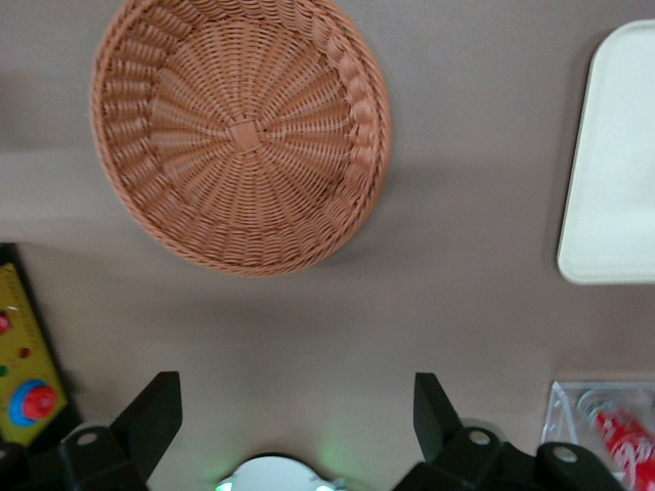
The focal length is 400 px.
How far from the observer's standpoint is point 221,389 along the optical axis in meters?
0.574

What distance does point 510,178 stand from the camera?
0.429 metres

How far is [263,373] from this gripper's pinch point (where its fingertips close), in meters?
0.420

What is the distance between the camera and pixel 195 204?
0.456 metres

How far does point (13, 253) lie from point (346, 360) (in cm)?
45.7

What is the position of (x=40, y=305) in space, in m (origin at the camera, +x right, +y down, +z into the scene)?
(-0.398, 0.075, 0.541)

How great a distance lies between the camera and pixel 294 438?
60.0 centimetres

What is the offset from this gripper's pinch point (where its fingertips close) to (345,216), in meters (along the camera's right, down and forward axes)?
(0.028, -0.088, 0.248)

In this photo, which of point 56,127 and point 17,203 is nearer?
point 56,127

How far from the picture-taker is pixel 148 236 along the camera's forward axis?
1.603 feet

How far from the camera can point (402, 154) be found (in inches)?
16.83

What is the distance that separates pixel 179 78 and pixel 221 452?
1.781ft

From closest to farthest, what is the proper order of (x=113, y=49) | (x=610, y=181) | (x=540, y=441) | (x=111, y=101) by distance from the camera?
1. (x=113, y=49)
2. (x=111, y=101)
3. (x=610, y=181)
4. (x=540, y=441)

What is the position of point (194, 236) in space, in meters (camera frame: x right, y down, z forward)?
(-0.153, -0.016, 0.448)

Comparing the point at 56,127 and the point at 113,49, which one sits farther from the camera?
the point at 56,127

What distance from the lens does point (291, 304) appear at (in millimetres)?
511

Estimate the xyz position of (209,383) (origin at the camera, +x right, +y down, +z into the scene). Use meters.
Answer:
(-0.175, 0.191, 0.571)

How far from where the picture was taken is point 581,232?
446mm

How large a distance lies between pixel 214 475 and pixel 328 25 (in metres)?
0.666

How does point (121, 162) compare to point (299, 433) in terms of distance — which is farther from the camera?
point (299, 433)

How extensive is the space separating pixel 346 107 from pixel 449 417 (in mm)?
347

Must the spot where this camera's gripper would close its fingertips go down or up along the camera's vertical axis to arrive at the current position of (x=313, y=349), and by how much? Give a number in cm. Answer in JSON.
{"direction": "down", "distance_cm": 8.0}

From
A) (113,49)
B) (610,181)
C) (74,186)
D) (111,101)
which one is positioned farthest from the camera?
(74,186)

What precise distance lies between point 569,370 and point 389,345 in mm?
239

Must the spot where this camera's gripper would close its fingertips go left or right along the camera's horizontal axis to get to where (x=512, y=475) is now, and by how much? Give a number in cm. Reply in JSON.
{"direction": "right", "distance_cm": 5.7}

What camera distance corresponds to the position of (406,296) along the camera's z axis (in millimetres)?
493

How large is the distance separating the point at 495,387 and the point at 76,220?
0.585 metres
